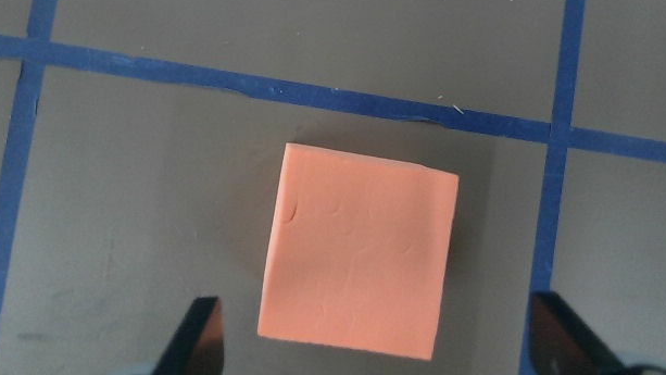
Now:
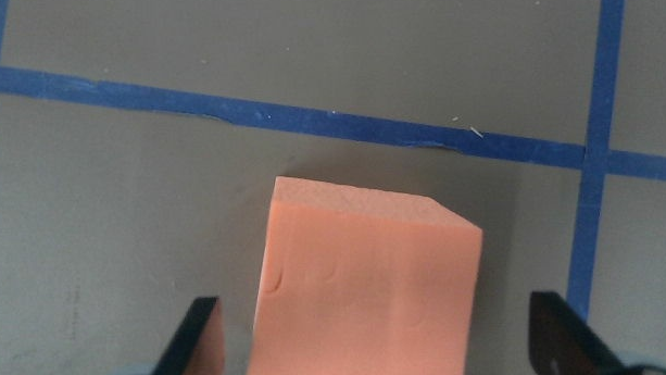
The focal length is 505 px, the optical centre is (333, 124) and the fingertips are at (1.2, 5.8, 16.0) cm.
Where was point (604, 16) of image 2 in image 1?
[568, 13]
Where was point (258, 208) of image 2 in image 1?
[270, 169]
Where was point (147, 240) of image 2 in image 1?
[173, 195]
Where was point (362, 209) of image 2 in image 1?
[362, 159]
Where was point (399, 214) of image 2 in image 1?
[392, 164]
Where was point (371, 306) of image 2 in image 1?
[368, 234]
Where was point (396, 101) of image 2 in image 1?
[390, 81]
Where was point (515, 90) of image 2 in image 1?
[491, 74]
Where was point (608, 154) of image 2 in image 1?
[571, 131]
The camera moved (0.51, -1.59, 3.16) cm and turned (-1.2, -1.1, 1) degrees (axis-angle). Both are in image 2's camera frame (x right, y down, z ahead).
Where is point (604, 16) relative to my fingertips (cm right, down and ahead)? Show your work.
Same point in image 1: (568, 13)
Lens distortion: small
Without the rotation = (568, 13) rotated by (1.2, 1.1, -1) degrees = (579, -3)
Disparity in x = 579 - 604 = -25 px
Pixels from centre = 579 - 333 = 246 px
Depth = (focal length · move right - pixels from centre · move ahead) / disparity = (505 · 0.51 - 246 · 3.16) / (-25) = (257.55 - 777.36) / (-25) = -519.81 / (-25) = 20.8 cm
Right of the camera = (x - centre x) · depth / focal length = (604 - 333) · 20.8 / 505 = 11.2 cm
Down from the camera = (y - centre y) · depth / focal length = (16 - 124) · 20.8 / 505 = -4.4 cm
From the fingertips = (right, down, depth) - fingertips = (11.2, -4.4, 20.8) - (1.2, 5.8, 16.0) = (10.0, -10.2, 4.8) cm
Between the fingers? no
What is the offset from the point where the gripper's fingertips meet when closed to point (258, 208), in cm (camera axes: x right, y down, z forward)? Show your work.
Same point in image 1: (270, 169)
Lens distortion: small
Without the rotation = (270, 169) rotated by (1.2, 1.1, -1) degrees = (281, 159)
Disparity in y = 159 - 208 = -49 px
Pixels from centre = 159 - 124 = 35 px
Depth = (focal length · move down - pixels from centre · move ahead) / disparity = (505 · (-1.59) - 35 · 3.16) / (-49) = (-802.95 - 110.6) / (-49) = -913.55 / (-49) = 18.6 cm
Right of the camera = (x - centre x) · depth / focal length = (258 - 333) · 18.6 / 505 = -2.8 cm
Down from the camera = (y - centre y) · depth / focal length = (208 - 124) · 18.6 / 505 = 3.1 cm
From the fingertips = (right, down, depth) - fingertips = (-2.8, 3.1, 18.6) - (1.2, 5.8, 16.0) = (-4.0, -2.7, 2.6) cm
Between the fingers? no
